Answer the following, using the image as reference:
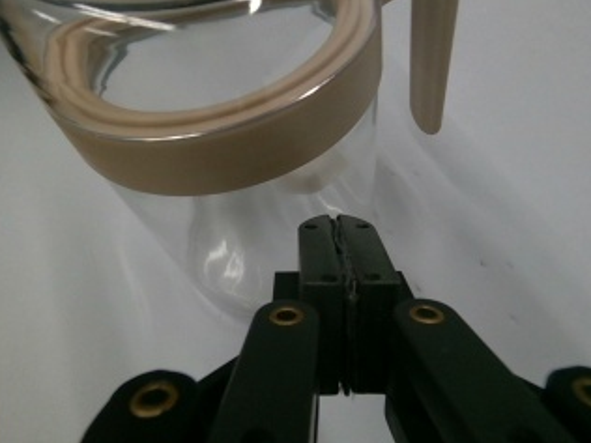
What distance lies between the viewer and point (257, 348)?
0.063 m

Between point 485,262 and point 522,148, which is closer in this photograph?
point 485,262

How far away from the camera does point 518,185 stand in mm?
172

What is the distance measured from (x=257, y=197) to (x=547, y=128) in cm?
13.6

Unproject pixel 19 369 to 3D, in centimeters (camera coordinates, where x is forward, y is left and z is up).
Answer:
(15.4, 10.5, -5.6)

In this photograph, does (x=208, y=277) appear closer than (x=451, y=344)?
No

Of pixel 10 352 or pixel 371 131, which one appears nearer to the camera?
pixel 10 352

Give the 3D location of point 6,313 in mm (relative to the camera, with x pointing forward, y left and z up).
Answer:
(165, 117, -37)

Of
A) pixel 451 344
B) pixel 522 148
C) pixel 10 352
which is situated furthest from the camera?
pixel 522 148

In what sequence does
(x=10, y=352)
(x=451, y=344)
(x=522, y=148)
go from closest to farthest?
(x=451, y=344), (x=10, y=352), (x=522, y=148)

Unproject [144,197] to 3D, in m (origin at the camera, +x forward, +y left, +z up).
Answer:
(0.184, 0.068, 0.011)

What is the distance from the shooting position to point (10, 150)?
0.672ft

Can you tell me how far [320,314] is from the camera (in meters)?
0.077

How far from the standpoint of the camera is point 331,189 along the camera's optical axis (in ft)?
0.588

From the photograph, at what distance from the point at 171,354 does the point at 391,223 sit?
0.330 feet

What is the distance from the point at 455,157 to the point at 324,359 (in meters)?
0.134

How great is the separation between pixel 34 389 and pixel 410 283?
0.146 meters

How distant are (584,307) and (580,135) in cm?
8.1

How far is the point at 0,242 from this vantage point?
0.592 feet

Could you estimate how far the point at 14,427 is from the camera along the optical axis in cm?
14.5

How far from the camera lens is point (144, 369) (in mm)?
150

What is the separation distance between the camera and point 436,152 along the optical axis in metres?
0.183
